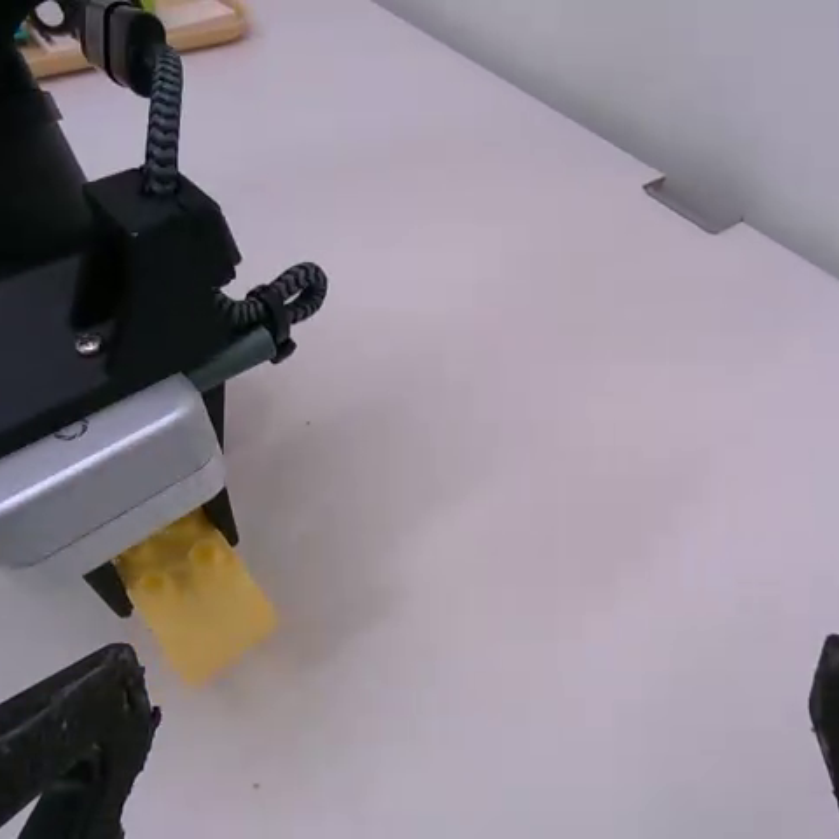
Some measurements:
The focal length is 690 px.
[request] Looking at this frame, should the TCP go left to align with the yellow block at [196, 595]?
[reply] yes
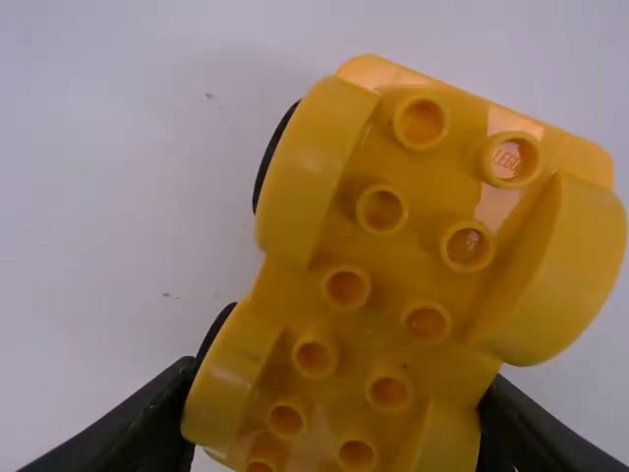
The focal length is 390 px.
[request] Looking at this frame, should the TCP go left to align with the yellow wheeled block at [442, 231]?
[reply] no
